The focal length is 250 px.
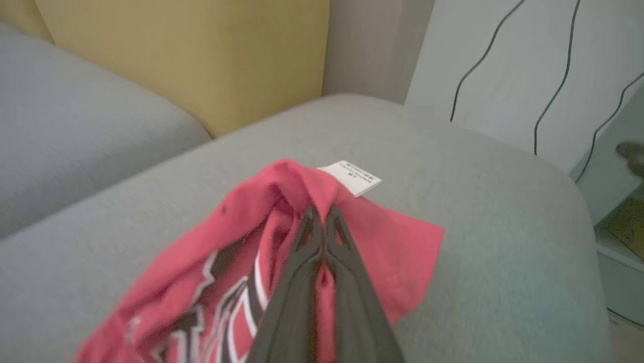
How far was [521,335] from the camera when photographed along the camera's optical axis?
193 mm

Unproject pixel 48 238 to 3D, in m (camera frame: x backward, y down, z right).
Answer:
(-0.219, 0.043, -0.260)

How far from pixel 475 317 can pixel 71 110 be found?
2.314ft

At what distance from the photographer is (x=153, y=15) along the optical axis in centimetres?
46.9

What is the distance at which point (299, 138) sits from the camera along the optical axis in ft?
1.31

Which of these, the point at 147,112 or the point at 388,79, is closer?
the point at 147,112

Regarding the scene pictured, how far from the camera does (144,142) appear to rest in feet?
1.38

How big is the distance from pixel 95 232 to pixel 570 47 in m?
0.87

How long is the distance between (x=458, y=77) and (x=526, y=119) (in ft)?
0.66

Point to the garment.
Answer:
(397, 252)

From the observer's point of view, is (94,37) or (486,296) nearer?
(486,296)

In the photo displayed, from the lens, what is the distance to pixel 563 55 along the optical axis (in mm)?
509

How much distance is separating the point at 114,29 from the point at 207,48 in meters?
0.38

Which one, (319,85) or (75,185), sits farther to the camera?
(319,85)

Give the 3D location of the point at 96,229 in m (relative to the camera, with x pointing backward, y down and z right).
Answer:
(-0.229, 0.035, -0.218)

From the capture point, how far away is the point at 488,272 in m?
0.23

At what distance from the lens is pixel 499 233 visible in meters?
0.28

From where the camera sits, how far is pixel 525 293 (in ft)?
0.74
